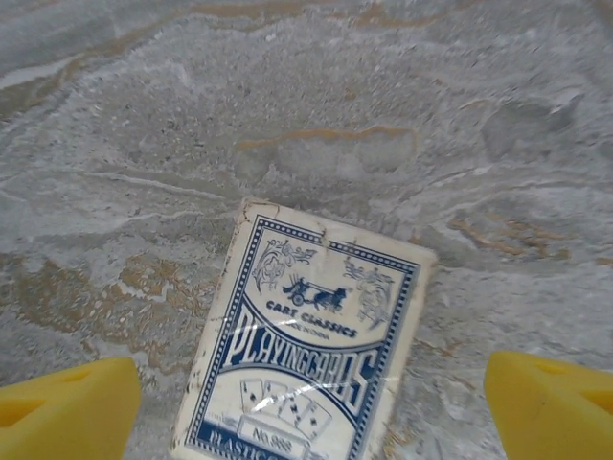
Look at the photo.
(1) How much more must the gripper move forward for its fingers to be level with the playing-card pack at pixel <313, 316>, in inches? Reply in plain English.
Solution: Counting only the direction the gripper points, the playing-card pack at pixel <313, 316> is ahead of the jaw tips by 1.1 in.
